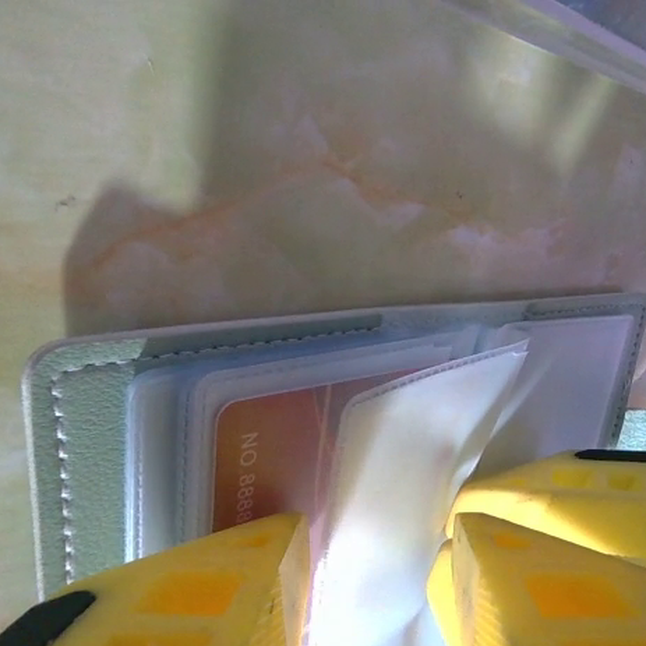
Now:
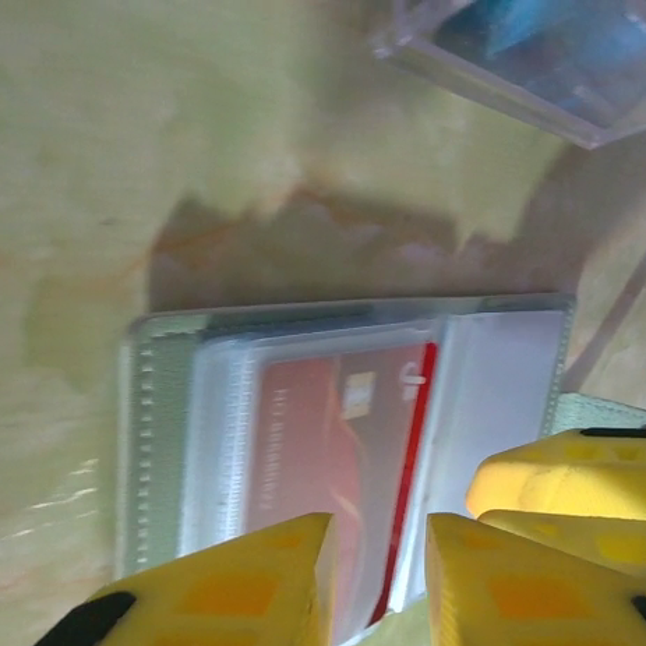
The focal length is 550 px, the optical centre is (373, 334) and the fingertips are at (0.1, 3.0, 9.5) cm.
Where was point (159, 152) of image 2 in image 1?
[131, 110]
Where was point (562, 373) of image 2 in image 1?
[636, 379]
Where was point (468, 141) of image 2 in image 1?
[533, 98]
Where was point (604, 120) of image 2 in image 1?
out of view
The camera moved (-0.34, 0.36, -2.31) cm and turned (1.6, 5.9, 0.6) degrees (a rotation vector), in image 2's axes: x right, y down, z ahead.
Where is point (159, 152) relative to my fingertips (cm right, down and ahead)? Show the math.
In image 1: (131, 110)
Lens distortion: small
With the camera's turn undone = (131, 110) rotated by (-1.6, -5.9, -0.6) degrees = (61, 119)
Shift in x = 61 - 159 = -98 px
Pixels from centre = 61 - 373 = -312 px
Depth = (focal length × move right - pixels from centre × move ahead) / shift = (550 × (-0.34) - (-312) × (-2.31)) / (-98) = (-187 - 720.72) / (-98) = -907.72 / (-98) = 9.3 cm
Right of the camera = (x - centre x) × depth / focal length = (159 - 373) × 9.3 / 550 = -3.6 cm
Down from the camera = (y - centre y) × depth / focal length = (152 - 334) × 9.3 / 550 = -3.1 cm
From the fingertips = (right, down, depth) - fingertips = (-3.6, -3.1, 9.3) - (0.1, 3.0, 9.5) = (-3.7, -6.1, -0.2) cm
Is that point where the fingertips would close? no
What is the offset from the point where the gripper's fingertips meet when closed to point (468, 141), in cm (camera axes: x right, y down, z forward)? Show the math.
In image 1: (533, 98)
Lens distortion: small
With the camera's turn undone = (533, 98) rotated by (-1.6, -5.9, -0.6) degrees = (469, 120)
Shift in y = 120 - 141 = -21 px
Pixels from centre = 120 - 334 = -214 px
Depth = (focal length × move down - pixels from centre × move ahead) / shift = (550 × 0.36 - (-214) × (-2.31)) / (-21) = (198 - 494.34) / (-21) = -296.34 / (-21) = 14.1 cm
Right of the camera = (x - centre x) × depth / focal length = (468 - 373) × 14.1 / 550 = 2.4 cm
Down from the camera = (y - centre y) × depth / focal length = (141 - 334) × 14.1 / 550 = -4.9 cm
From the fingertips = (right, down, depth) - fingertips = (2.4, -4.9, 14.1) - (0.1, 3.0, 9.5) = (2.3, -7.9, 4.6) cm
Is that point where the fingertips would close? no
